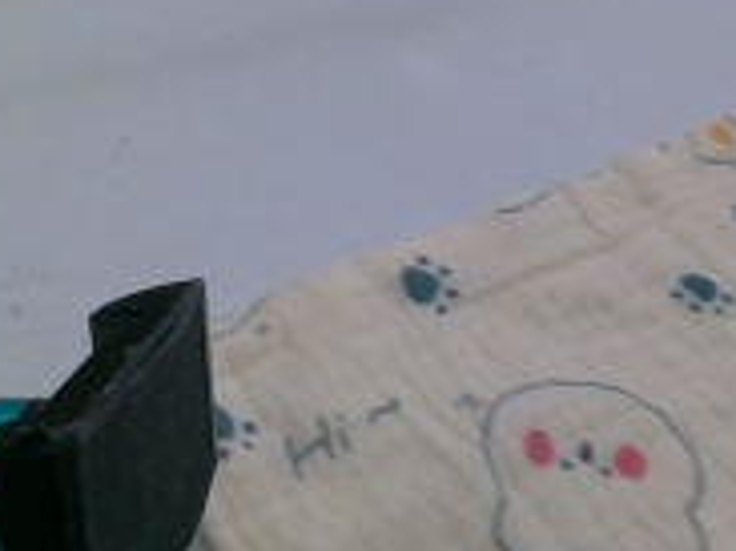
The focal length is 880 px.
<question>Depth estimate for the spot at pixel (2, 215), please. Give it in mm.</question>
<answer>about 218 mm</answer>
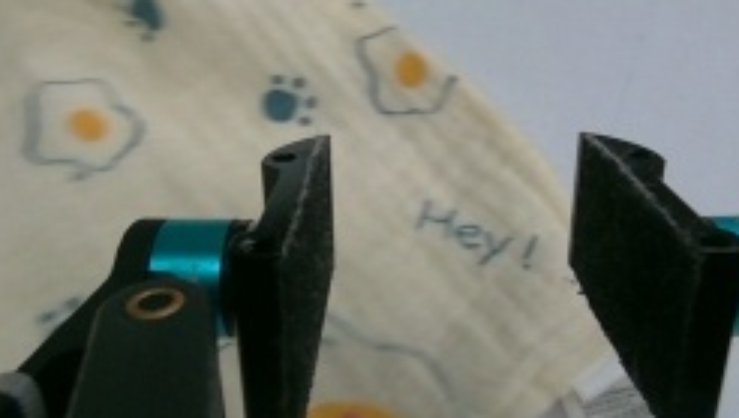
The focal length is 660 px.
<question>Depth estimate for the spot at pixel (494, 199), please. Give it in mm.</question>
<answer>about 178 mm</answer>
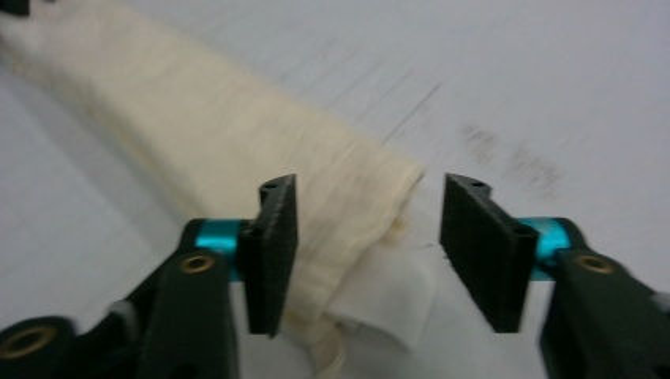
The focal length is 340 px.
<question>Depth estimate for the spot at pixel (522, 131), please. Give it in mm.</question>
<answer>about 169 mm</answer>
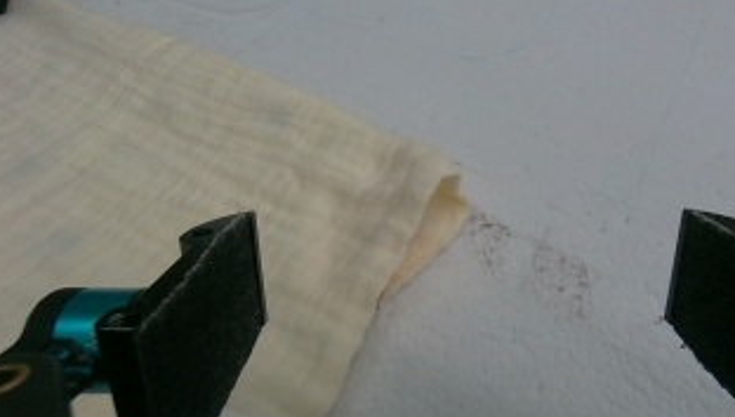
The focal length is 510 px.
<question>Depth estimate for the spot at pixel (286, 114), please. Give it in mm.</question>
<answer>about 204 mm</answer>
